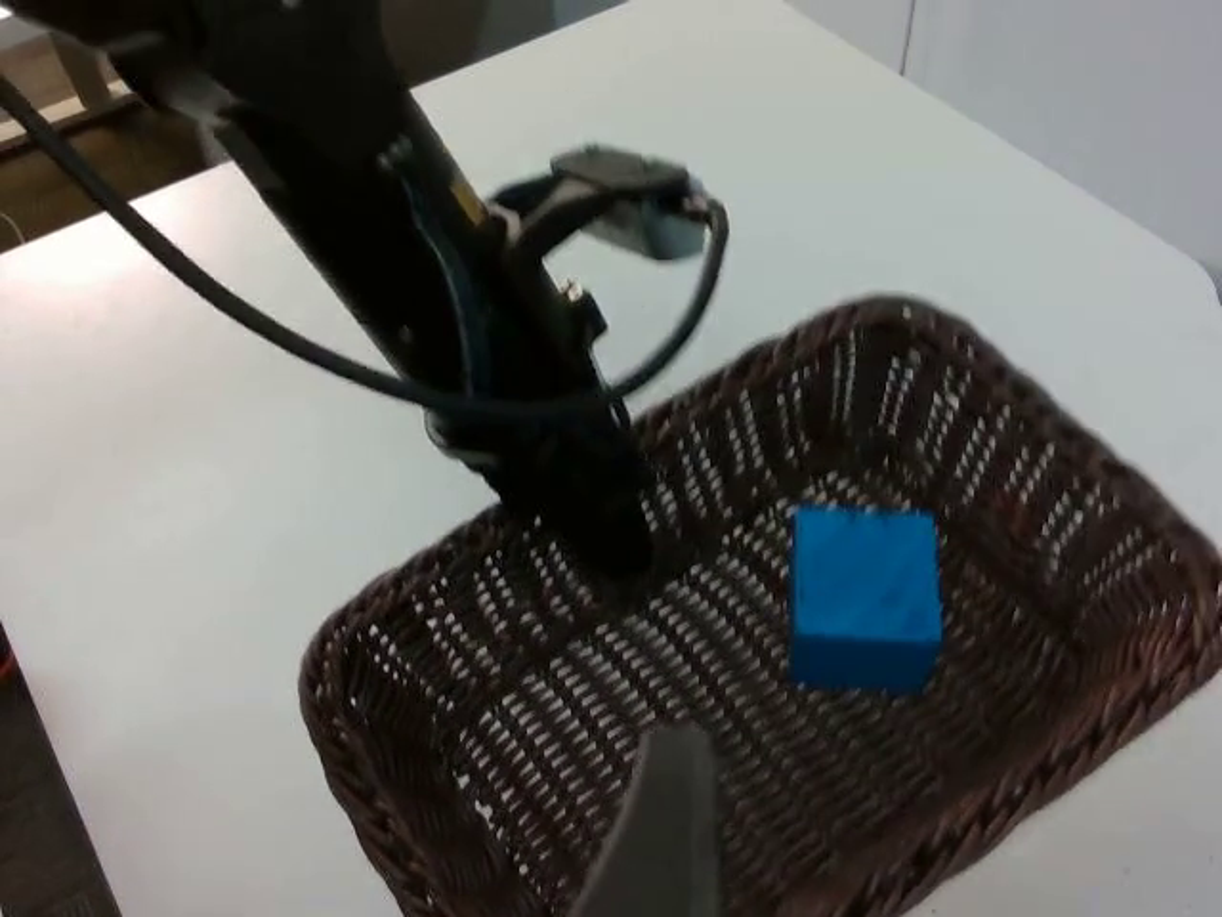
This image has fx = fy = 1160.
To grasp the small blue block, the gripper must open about 6.1 centimeters.
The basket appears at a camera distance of 53.2 centimeters.
